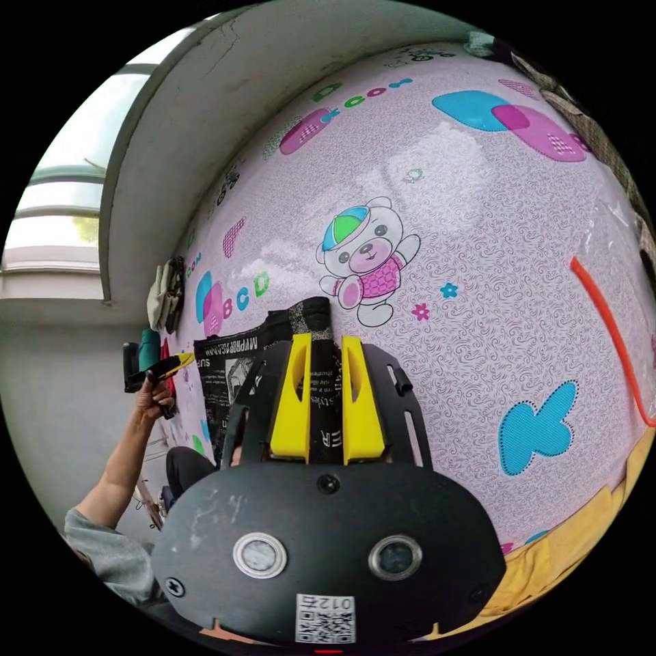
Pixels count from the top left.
> Camera-to-point <214, 270> range in mm? Leave out the unit.
457
> Camera-to-point <383, 294> range in mm? Leave out the unit.
200
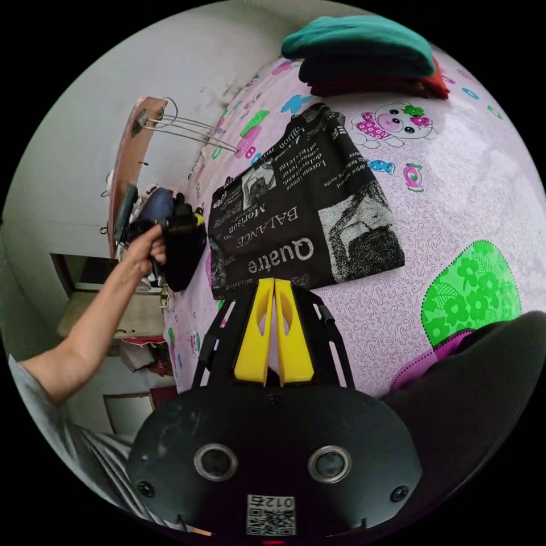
> Camera-to-point <253, 176> range in mm? Leave out the unit.
309
> Camera-to-point <141, 189> range in mm? Leave out the unit.
801
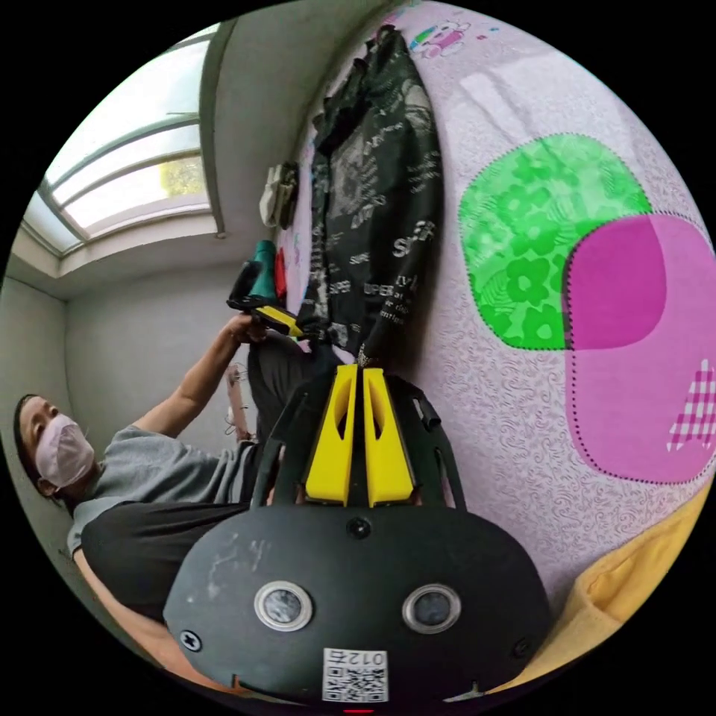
> Camera-to-point <182, 342> range in mm? Leave out the unit.
1608
> Camera-to-point <412, 340> range in mm? Leave out the unit.
215
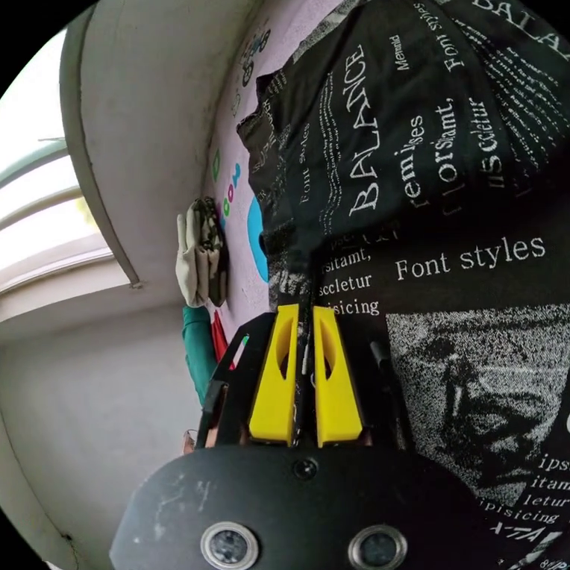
> Camera-to-point <395, 211> range in mm? Leave out the unit.
92
> Camera-to-point <169, 439> range in mm? Leave out the unit.
1320
